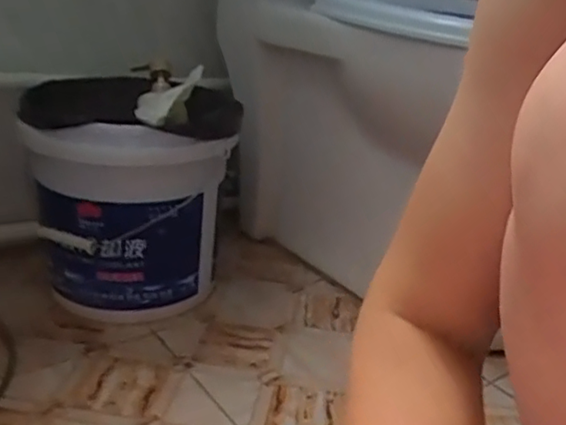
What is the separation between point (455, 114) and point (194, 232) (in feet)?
1.685

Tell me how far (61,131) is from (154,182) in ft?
0.368

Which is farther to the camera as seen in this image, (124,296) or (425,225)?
(124,296)

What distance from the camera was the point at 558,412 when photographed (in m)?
0.246

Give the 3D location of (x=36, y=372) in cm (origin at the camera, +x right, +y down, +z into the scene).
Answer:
(-27.8, 18.0, 70.0)

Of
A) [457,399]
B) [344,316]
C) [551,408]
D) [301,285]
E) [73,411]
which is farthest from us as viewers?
[301,285]

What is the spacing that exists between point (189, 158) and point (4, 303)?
0.332 metres

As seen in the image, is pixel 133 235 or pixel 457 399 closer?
pixel 457 399

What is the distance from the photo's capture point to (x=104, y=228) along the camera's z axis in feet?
2.378

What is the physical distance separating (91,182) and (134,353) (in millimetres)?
206

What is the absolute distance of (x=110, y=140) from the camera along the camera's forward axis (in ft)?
2.197

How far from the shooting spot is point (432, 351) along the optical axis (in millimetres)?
318

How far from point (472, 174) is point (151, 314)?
0.559 metres

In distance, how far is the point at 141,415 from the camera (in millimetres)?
633

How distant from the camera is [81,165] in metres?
0.672

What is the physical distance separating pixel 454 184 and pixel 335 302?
1.833 ft

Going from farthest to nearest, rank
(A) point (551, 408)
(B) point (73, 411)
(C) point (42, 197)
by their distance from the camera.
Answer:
(C) point (42, 197)
(B) point (73, 411)
(A) point (551, 408)

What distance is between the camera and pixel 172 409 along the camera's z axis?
0.647m

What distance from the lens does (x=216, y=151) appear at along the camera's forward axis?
0.729 m

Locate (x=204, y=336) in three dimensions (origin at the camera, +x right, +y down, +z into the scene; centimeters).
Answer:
(-9.9, 15.6, 77.5)

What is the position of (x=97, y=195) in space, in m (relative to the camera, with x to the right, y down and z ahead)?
(-0.209, -0.019, 0.698)

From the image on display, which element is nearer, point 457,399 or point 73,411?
point 457,399

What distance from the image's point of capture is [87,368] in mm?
692
